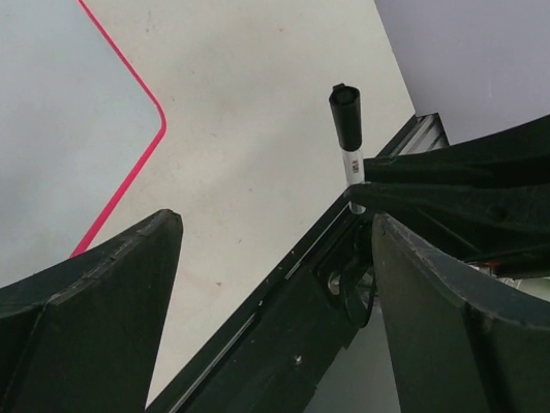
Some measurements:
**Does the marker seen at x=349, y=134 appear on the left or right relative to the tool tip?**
right

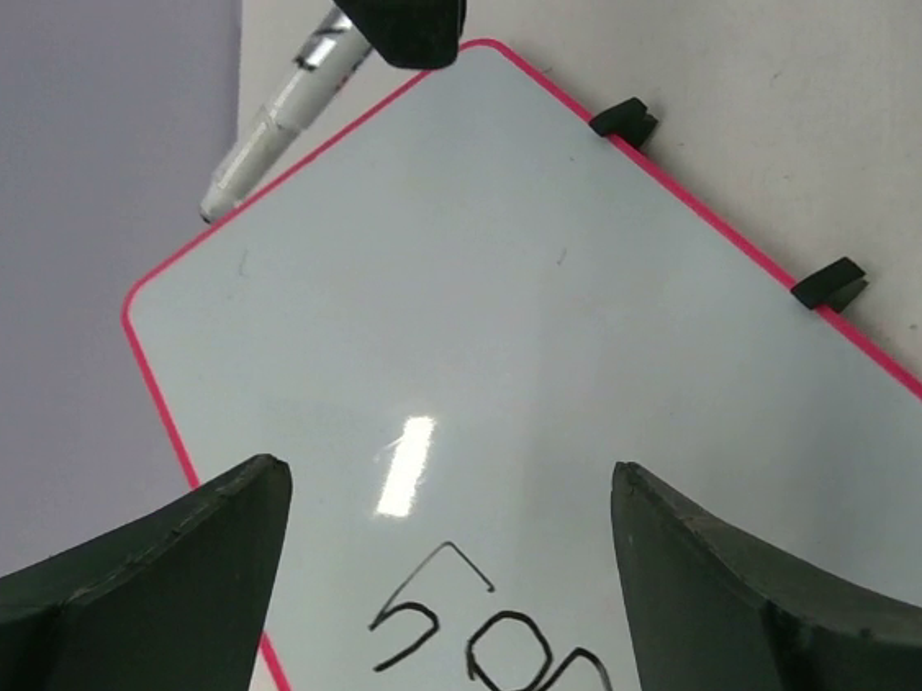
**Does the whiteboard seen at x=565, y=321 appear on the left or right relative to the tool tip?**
right

